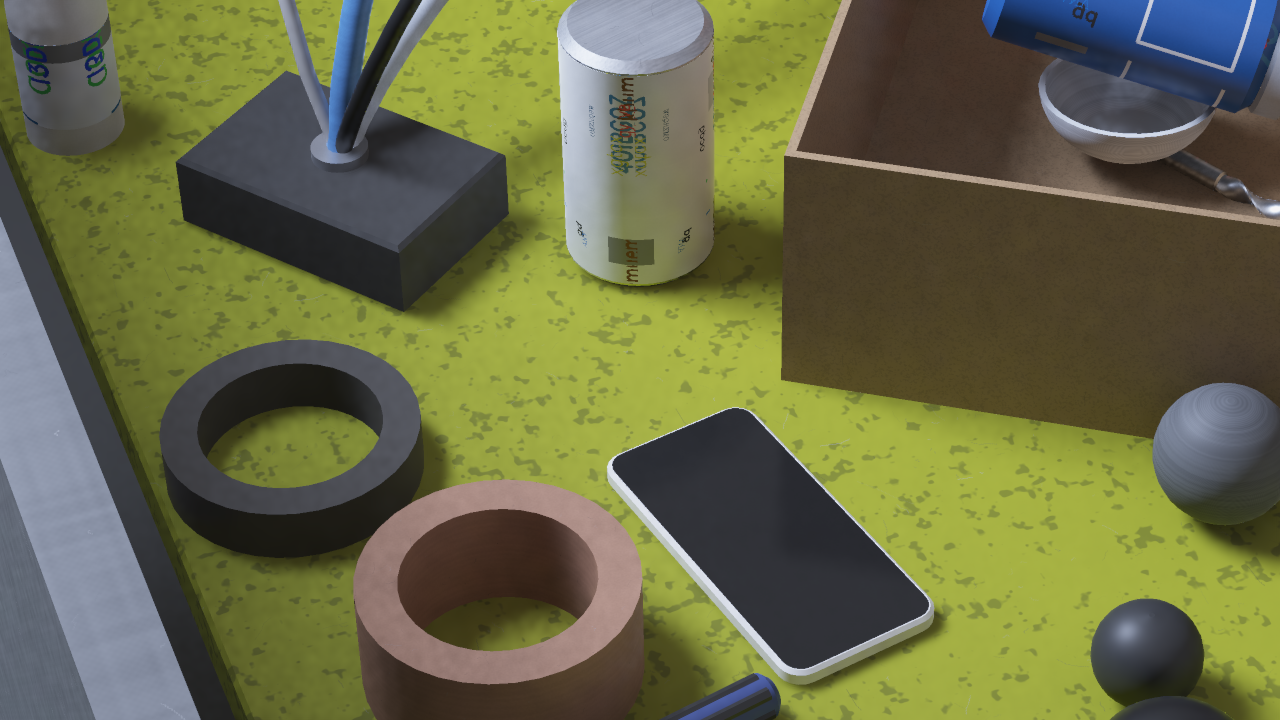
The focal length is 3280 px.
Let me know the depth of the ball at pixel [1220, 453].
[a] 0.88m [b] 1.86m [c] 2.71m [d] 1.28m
d
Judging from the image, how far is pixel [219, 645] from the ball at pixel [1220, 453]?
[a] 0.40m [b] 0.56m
a
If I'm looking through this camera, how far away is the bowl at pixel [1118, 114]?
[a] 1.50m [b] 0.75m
a
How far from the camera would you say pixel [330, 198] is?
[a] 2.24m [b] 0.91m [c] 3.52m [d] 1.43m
d
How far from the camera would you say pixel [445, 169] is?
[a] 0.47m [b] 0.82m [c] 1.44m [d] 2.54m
c
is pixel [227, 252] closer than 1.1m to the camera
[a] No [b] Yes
a
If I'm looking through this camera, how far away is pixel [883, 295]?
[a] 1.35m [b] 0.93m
a
